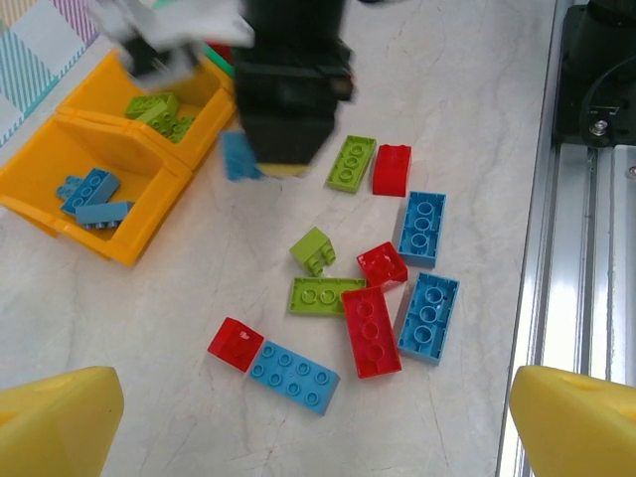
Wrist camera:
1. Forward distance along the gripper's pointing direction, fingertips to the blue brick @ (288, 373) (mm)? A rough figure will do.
154mm more.
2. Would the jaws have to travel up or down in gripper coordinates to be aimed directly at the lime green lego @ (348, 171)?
The gripper should go down.
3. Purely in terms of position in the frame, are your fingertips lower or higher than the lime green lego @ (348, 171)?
The fingertips are lower in the frame.
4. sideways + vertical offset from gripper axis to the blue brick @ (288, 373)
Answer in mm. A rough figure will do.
Move 18mm to the left and 149mm down.
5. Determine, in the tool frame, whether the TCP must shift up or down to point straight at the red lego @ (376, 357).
The gripper should go down.
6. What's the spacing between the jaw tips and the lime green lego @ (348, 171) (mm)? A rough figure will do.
I estimate 319mm.
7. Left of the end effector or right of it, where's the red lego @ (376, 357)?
For the red lego @ (376, 357), it's right.
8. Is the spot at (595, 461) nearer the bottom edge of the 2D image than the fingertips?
Yes.
